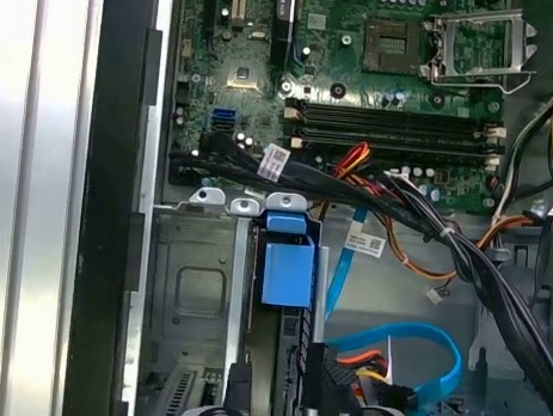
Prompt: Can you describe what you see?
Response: I see the inside of an open computer case, with a green circuit board, an empty-looking processor socket with its metal frame open, memory slots, bundles of black cables, blue flat cables and a blue plastic part in a metal bay.

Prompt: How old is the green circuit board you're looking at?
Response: I can't tell its age from a photo.

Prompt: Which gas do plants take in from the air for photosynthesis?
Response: Carbon dioxide

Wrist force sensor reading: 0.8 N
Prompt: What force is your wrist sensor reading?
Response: 0.8 N

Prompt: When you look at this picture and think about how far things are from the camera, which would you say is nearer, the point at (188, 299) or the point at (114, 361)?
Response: point at (114, 361)

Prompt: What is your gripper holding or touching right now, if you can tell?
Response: I can't tell; the fingertips are barely in view.

